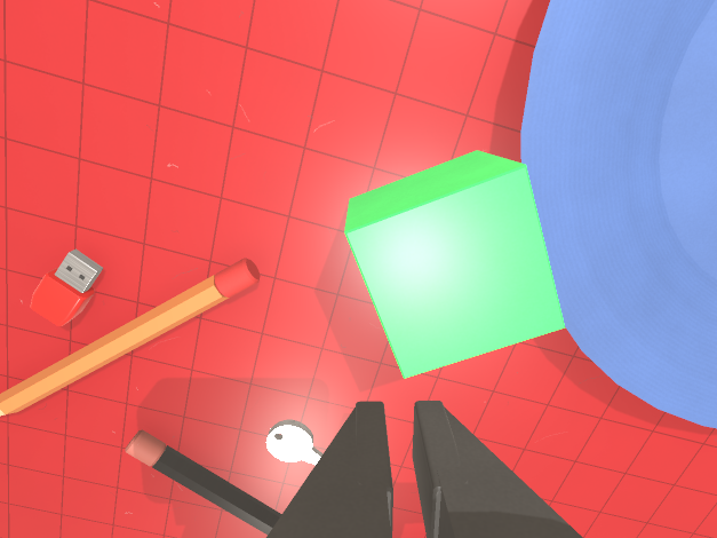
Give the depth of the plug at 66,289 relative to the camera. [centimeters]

15.9 cm.

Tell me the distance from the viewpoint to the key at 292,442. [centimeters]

19.0 cm.

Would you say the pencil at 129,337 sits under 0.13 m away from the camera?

No.

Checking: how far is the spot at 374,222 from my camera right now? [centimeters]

11.0 cm.

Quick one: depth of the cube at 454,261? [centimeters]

11.3 cm.

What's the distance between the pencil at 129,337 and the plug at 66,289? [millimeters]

29 mm.

